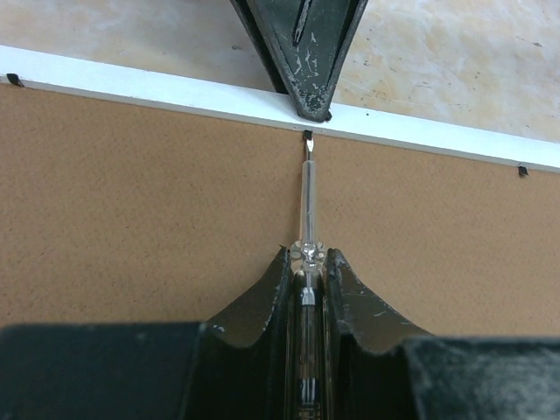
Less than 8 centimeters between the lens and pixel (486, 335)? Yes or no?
no
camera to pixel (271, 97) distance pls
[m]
0.187 meters
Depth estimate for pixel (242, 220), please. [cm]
16.3 centimeters
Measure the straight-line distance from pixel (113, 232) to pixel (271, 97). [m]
0.095 meters
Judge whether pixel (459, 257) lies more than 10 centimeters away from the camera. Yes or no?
yes
